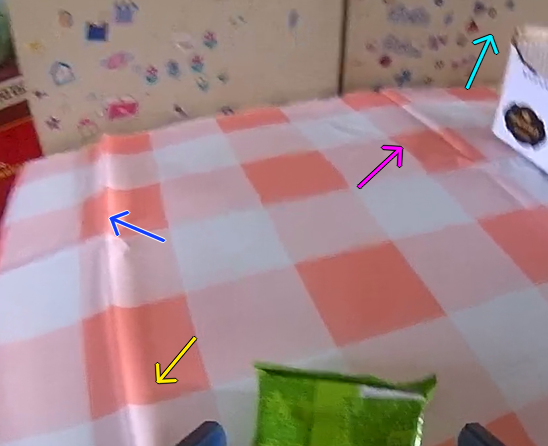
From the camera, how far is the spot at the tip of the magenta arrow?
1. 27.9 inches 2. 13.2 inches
2.
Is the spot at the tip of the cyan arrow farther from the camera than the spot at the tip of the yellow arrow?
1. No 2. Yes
2.
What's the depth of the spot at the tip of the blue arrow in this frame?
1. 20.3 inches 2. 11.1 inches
2.
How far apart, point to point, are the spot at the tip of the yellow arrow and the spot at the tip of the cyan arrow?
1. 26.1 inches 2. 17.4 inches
2.
